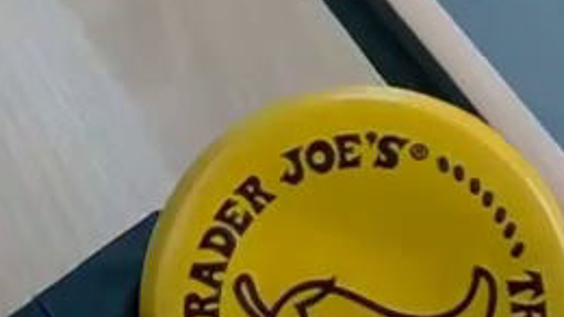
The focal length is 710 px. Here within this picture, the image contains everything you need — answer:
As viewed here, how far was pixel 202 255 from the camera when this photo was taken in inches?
2.92

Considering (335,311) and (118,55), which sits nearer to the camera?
(335,311)

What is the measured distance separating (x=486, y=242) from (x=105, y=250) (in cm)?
4.7

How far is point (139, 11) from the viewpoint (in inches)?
8.79

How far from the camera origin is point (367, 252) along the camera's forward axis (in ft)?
0.244

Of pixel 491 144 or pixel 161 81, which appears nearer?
pixel 491 144

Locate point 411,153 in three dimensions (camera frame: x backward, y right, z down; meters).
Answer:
(-0.075, 0.014, -0.001)

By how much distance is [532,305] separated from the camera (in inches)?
2.89

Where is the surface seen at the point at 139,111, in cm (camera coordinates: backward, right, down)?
(-21.6, -4.4, -1.5)

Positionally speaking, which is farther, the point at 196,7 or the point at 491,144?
the point at 196,7

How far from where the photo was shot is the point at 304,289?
7.4 centimetres

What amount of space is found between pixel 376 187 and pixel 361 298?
0.012 m

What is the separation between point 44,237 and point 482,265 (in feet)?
0.535

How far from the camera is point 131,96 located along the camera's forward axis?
0.217m

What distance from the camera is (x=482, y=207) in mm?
74

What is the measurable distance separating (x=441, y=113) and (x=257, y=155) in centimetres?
2.0

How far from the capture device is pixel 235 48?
21.9 cm

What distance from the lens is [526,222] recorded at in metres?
0.074

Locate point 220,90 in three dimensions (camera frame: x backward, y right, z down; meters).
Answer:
(-0.217, -0.019, -0.021)
